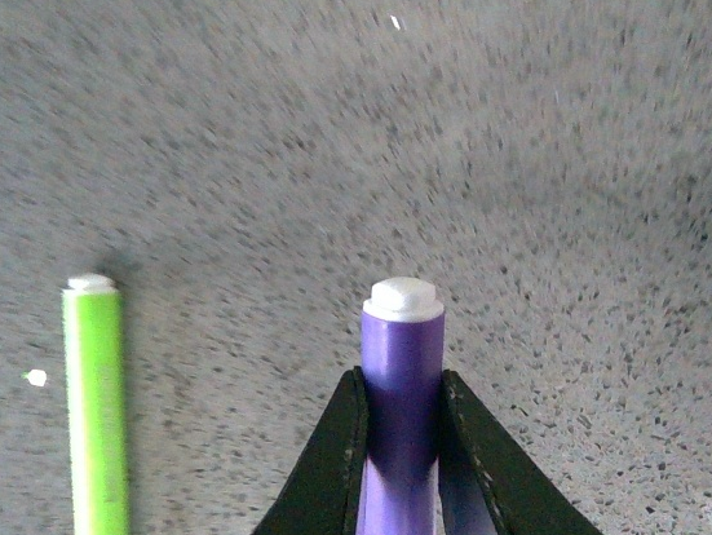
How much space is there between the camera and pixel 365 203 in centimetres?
16.1

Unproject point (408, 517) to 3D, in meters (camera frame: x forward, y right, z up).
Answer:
(0.093, 0.010, -0.046)

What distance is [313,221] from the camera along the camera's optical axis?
164 mm

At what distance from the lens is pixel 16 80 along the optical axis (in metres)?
0.181

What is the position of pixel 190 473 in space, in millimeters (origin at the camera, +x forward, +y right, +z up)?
(170, -55, -69)

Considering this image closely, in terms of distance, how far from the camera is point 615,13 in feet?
0.494

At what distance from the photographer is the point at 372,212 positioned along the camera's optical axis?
0.161 m

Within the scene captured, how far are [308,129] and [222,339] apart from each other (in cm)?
7.3

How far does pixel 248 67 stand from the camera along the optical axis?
16.7 centimetres

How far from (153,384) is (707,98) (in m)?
0.190

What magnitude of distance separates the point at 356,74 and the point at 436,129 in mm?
31

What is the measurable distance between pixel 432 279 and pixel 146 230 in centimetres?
9.6

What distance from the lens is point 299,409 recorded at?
164 millimetres

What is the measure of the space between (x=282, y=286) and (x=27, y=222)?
95 millimetres

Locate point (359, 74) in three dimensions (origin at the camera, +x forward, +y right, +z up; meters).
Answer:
(0.162, 0.001, 0.060)

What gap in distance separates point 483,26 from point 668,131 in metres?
0.061

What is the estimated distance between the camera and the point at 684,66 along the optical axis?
0.484 ft

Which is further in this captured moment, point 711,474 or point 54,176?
point 54,176

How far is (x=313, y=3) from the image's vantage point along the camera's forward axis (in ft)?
0.539
